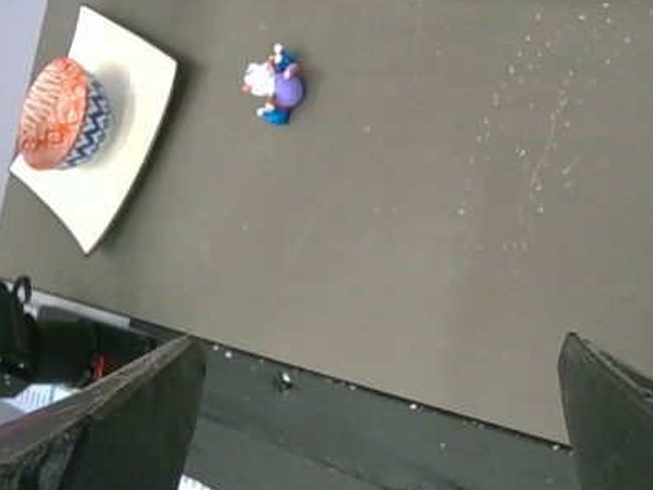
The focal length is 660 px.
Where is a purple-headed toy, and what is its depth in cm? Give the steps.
Position in the image: (272, 80)
Edge pixels: (259, 63), (293, 109)
Size in pixels = √((293 - 259)² + (109 - 63)²) = 57 px
Actual size ≈ 5.0 cm
Distance = focal length × actual size / size in pixels = 660 × 5.0 / 57 = 57.9 cm
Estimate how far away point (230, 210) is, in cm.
57.7
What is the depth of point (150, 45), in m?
0.65
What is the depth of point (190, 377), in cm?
14.1
